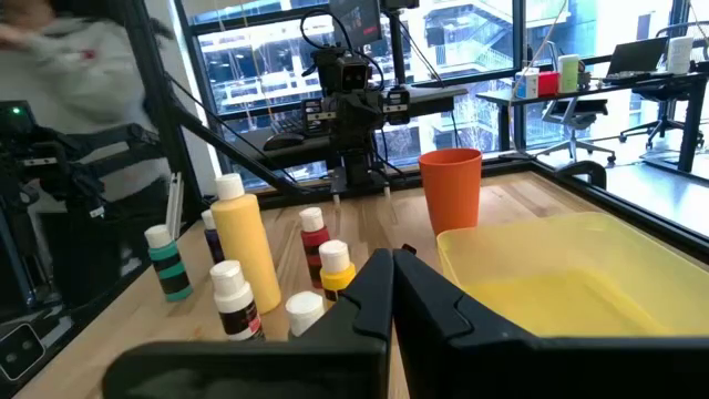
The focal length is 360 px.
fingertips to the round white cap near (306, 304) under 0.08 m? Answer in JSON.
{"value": false}
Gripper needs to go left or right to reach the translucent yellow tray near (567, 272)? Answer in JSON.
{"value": "right"}
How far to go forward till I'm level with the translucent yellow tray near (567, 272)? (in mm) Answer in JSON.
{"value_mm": 255}
